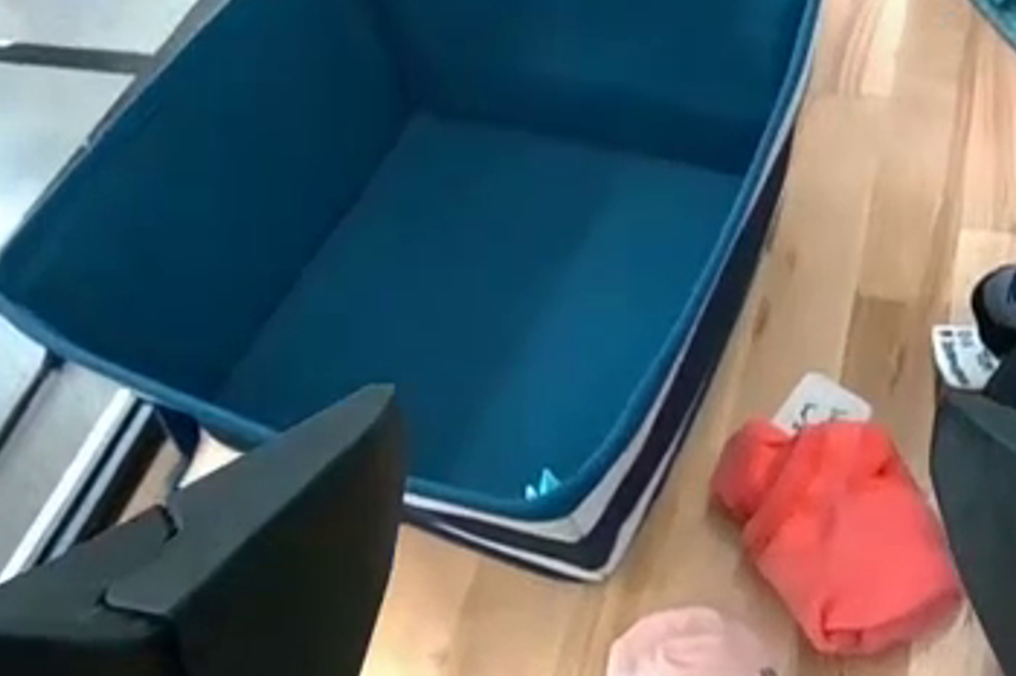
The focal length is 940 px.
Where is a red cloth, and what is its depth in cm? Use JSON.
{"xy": [817, 485], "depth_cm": 36.6}
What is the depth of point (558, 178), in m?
0.549
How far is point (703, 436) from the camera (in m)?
0.432
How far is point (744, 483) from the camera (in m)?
0.389
